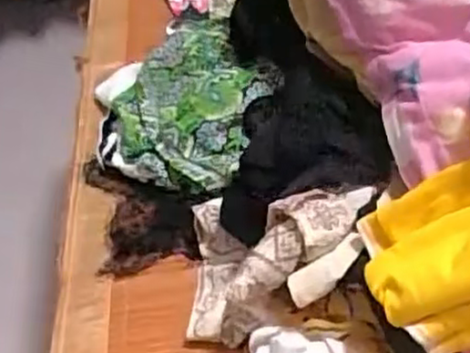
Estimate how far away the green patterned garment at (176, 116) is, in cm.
79.1
